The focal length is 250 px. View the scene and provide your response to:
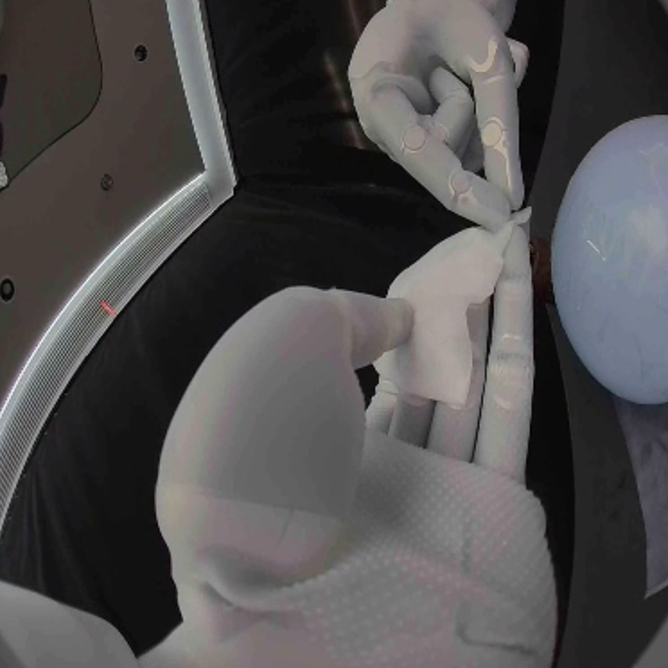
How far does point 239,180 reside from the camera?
4.609 feet

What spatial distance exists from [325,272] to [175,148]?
102.7 cm

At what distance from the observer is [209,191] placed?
4.115 ft

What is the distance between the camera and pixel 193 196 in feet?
3.838

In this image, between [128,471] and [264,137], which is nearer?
[128,471]

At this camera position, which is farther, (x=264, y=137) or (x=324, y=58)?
(x=264, y=137)

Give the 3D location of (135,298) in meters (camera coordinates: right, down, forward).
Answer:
(-1.012, -0.130, 0.987)

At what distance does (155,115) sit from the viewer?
32.53 inches

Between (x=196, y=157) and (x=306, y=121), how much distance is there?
66.3 centimetres

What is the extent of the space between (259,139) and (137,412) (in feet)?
4.186

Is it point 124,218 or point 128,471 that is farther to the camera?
point 124,218

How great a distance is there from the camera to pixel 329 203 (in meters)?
1.157

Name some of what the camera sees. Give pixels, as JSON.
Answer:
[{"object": "folded white sheet face mask", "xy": [439, 325]}, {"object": "balloon", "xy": [645, 282]}]

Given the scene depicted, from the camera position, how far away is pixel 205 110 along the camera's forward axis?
1050 mm

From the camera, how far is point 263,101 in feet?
3.476

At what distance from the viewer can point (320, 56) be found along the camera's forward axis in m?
0.823

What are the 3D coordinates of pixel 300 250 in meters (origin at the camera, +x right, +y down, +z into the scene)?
(-0.143, -0.286, 1.007)

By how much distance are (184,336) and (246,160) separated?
3.293ft
